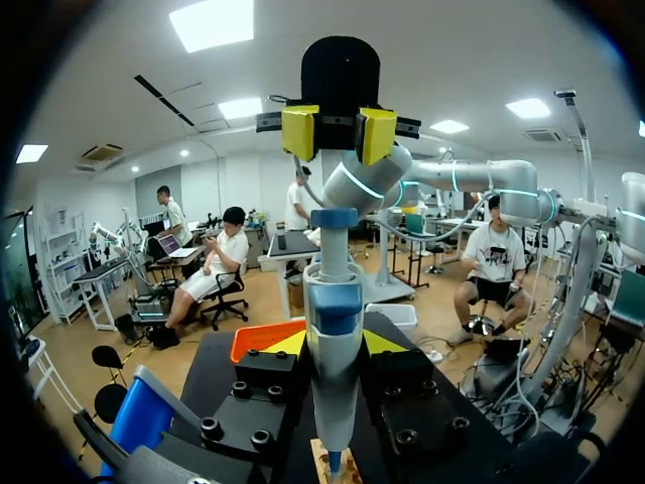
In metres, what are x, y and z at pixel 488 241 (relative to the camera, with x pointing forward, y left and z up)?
(1.304, -1.177, 0.081)

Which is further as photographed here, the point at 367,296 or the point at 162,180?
the point at 162,180

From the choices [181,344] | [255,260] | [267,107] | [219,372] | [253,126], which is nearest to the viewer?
[219,372]

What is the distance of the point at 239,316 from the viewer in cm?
218.8

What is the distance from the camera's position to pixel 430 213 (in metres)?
4.651

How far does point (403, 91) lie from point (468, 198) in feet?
15.475

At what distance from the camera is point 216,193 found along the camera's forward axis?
4.561 metres

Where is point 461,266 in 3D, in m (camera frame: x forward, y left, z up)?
(3.350, -2.314, -0.259)

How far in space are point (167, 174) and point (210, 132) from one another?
8.145ft

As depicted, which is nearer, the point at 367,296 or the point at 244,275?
the point at 367,296

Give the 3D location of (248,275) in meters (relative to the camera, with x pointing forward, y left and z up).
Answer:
(3.467, 1.437, -0.404)

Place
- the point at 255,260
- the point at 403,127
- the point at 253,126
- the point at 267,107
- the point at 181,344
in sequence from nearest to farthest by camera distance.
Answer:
the point at 403,127 → the point at 181,344 → the point at 267,107 → the point at 253,126 → the point at 255,260

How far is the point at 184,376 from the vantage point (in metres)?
1.200

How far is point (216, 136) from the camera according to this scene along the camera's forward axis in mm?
2960

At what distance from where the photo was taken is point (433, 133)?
3819 mm

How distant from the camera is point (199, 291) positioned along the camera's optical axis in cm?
172.8

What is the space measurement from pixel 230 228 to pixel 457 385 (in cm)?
242.1

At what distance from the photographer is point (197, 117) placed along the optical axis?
85.11 inches

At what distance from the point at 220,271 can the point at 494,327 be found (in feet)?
9.177

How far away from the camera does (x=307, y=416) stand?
364mm

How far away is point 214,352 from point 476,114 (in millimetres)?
4206

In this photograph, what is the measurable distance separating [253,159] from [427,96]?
12.805ft

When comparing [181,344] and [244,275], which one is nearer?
[181,344]
